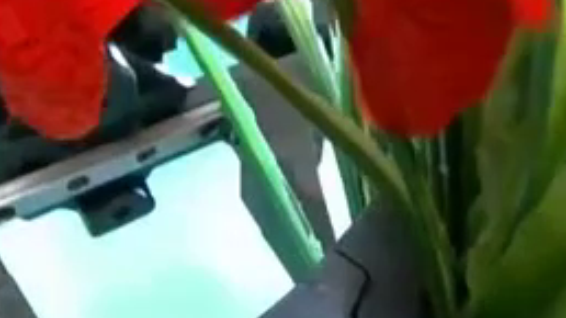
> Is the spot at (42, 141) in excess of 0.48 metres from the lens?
No.
